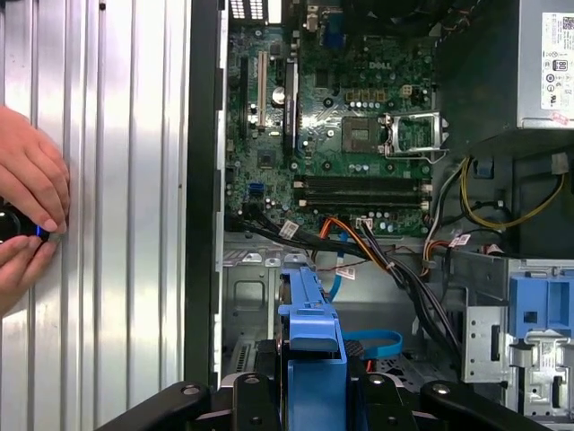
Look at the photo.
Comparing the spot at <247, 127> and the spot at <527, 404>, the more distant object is the spot at <247, 127>.
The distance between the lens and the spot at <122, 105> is 433 mm.
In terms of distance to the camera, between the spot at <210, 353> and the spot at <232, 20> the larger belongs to the spot at <232, 20>.
